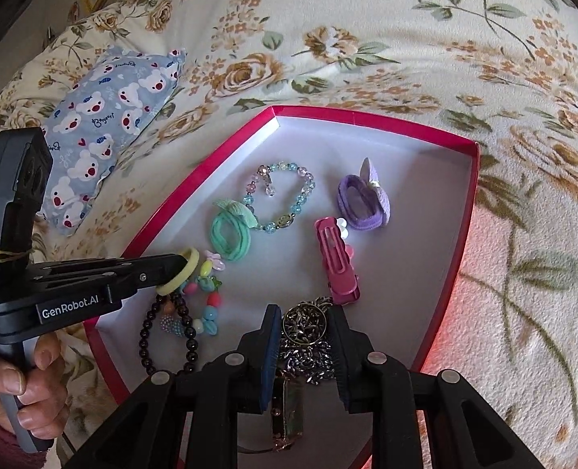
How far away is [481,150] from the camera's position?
172 mm

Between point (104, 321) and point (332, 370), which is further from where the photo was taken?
point (104, 321)

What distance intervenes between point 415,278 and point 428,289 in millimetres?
10

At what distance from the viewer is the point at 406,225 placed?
0.485 feet

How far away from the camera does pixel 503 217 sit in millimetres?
131

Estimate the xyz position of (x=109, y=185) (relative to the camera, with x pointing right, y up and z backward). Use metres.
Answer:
(-0.388, 0.111, -0.424)

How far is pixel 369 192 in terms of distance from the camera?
6.02 inches

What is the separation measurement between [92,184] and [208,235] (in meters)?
0.446

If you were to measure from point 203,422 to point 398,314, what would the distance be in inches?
4.17

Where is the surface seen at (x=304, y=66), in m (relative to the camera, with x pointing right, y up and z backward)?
(0.024, 0.306, -0.376)

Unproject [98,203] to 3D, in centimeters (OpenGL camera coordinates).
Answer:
(-39.3, 7.0, -39.8)

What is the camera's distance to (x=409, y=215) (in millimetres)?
152

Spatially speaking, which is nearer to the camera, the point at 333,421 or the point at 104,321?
the point at 333,421

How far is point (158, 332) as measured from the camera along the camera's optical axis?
151 millimetres

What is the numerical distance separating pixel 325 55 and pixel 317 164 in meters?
0.308

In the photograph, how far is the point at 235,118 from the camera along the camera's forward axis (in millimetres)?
346

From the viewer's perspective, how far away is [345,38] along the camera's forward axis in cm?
32.6

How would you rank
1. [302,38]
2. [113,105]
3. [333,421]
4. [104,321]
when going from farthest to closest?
[113,105]
[302,38]
[104,321]
[333,421]

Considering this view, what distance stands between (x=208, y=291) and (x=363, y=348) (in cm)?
11.1

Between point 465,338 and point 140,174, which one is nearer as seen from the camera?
point 465,338

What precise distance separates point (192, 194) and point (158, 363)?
146 millimetres

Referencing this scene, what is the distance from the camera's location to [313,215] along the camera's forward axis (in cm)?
17.5

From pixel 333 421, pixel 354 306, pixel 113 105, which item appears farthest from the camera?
pixel 113 105
